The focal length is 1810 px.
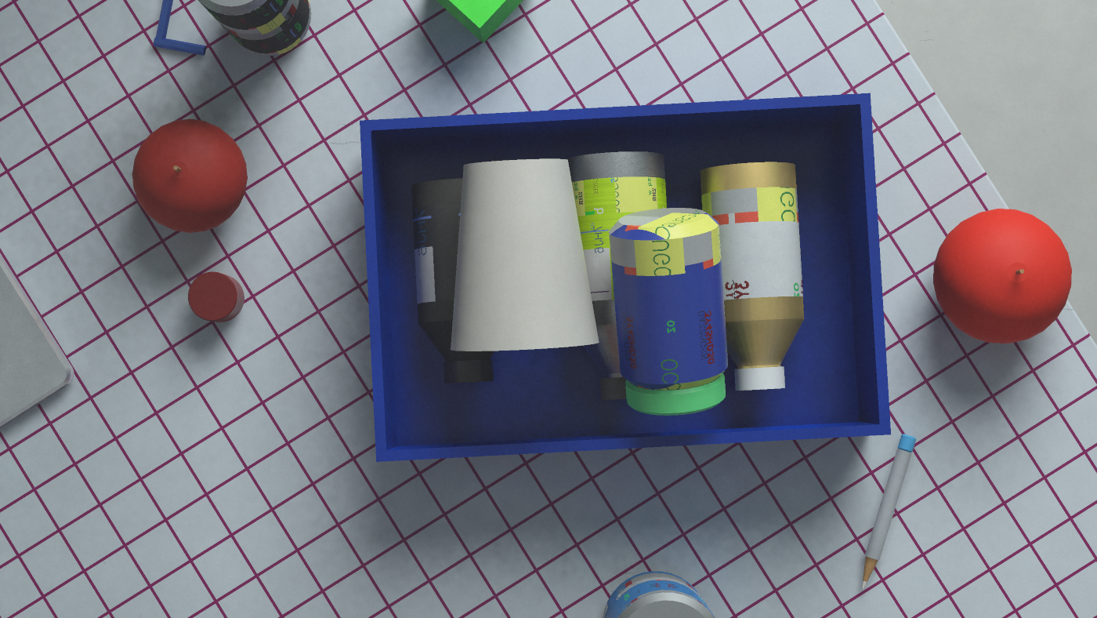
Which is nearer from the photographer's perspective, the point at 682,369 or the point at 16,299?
the point at 682,369

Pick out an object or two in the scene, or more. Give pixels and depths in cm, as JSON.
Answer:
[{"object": "jar", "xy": [669, 310], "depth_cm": 100.6}, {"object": "cup", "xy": [520, 259], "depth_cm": 100.3}]

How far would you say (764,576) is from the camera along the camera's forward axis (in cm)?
112.4

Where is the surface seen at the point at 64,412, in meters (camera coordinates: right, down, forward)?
(-0.302, 0.064, 1.131)

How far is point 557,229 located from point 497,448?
0.137m

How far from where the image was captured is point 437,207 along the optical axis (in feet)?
3.532

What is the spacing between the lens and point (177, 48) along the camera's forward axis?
1.135 m

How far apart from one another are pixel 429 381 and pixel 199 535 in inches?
6.78

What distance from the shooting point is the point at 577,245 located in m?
1.024

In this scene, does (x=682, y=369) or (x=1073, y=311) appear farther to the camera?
(x=1073, y=311)

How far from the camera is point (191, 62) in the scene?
1.140 meters

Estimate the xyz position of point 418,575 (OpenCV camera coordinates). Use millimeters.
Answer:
(-81, 165, 1126)

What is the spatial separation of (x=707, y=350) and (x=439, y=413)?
7.70 inches

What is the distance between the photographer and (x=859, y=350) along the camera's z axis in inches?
43.63

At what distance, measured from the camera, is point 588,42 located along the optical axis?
113.9cm

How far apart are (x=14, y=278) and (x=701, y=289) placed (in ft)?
1.430

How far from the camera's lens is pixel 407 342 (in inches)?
44.44
